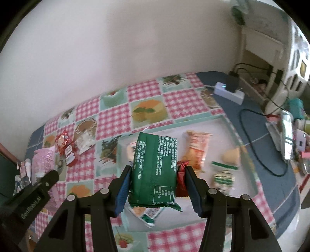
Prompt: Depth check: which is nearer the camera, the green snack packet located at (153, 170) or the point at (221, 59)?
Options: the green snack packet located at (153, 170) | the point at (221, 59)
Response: the green snack packet located at (153, 170)

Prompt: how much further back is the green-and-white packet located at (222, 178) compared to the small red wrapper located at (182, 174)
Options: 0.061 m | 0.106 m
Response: 0.106 m

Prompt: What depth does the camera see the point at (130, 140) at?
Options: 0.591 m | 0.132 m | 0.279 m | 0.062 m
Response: 0.279 m

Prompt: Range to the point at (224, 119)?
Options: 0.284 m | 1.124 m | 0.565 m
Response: 0.284 m

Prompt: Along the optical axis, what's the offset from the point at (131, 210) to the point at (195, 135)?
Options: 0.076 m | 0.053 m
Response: 0.053 m

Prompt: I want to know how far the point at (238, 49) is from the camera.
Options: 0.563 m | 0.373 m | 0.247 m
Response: 0.373 m

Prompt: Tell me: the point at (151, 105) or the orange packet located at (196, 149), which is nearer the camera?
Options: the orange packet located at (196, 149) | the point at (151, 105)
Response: the orange packet located at (196, 149)

